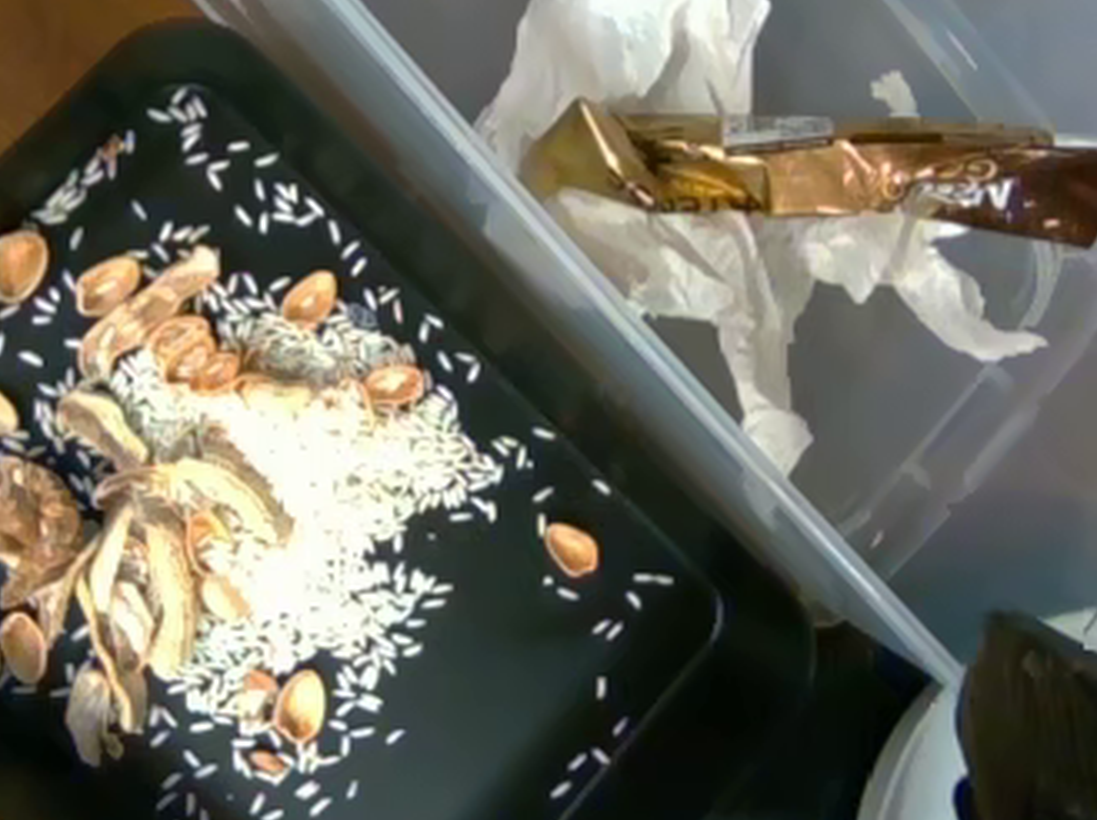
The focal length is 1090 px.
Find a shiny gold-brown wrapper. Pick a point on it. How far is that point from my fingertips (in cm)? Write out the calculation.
Where the fingertips would meet: at (435, 676), depth ≈ 9.5 cm
Shiny gold-brown wrapper: at (845, 175), depth ≈ 30.3 cm
Ahead = object depth − fingertip depth = 30.3 − 9.5 = 20.8 cm
Right of the fingertips ≈ 11.3 cm
Down from the fingertips ≈ -6.7 cm
Straight-line distance = √(ahead² + right² + down²) = √(20.8² + 11.3² + (-6.7)²) = 24.6 cm
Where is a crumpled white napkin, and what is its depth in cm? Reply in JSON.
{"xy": [661, 61], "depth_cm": 33.3}
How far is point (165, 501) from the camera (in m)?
0.312
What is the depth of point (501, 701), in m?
0.343
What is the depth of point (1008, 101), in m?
0.372
